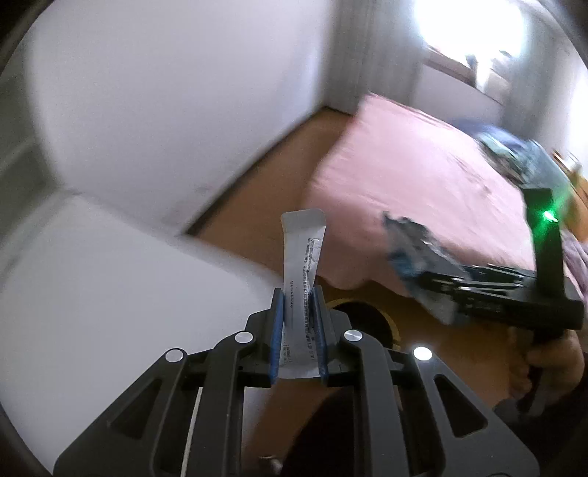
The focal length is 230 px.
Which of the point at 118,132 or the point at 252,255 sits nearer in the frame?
the point at 118,132

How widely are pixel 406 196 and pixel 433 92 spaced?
229.9cm

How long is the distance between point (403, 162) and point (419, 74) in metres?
2.018

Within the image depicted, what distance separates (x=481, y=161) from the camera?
1209 mm

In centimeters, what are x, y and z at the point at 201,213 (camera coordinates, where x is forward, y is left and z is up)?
(101.2, 44.3, 12.0)

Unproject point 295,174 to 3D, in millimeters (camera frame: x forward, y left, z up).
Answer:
(1414, -5, 416)

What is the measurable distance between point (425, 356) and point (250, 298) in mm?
125

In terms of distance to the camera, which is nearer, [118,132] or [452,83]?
[118,132]

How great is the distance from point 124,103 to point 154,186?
325 mm

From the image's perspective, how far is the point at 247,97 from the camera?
3.197 feet

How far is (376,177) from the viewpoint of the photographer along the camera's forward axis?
0.714m

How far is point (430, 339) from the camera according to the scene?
0.734 metres

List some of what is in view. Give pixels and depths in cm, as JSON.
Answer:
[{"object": "brown floor", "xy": [257, 220], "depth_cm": 110.4}, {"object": "slim grey sachet", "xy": [300, 279], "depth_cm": 11.5}, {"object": "white wall", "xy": [165, 110], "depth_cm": 56.4}]

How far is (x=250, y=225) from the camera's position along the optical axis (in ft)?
3.538

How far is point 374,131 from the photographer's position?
3.397 feet

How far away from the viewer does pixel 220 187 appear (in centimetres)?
109.7

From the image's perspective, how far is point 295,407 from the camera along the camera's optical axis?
1.898 feet

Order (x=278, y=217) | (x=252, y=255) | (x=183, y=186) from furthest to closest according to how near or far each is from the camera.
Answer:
(x=278, y=217), (x=252, y=255), (x=183, y=186)
